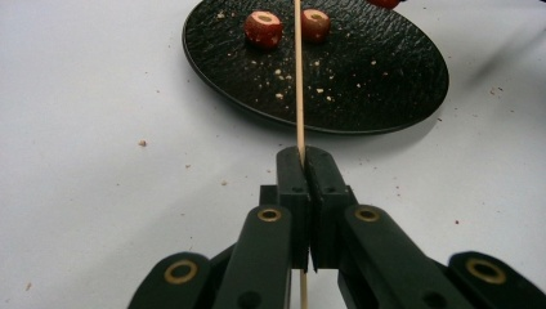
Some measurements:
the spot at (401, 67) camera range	9.0 in
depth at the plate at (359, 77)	8.6 in
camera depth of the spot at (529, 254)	6.0 in
